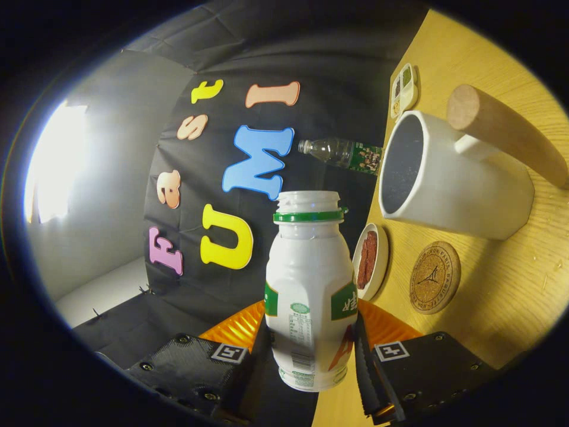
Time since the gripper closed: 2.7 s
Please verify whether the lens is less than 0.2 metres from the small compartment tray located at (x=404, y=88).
no
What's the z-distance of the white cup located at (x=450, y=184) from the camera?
0.058 metres
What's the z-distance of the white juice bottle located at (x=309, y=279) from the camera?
0.087 metres
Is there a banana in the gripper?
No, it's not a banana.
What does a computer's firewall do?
It monitors network traffic and blocks connections that its rules don't allow.
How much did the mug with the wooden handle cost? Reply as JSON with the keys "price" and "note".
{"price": null, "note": "The photo can't show what the mug cost."}
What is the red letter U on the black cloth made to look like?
The letter U is yellow rather than red, and it looks like a chunky cut-out capital letter.
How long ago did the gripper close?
2.7 seconds ago.
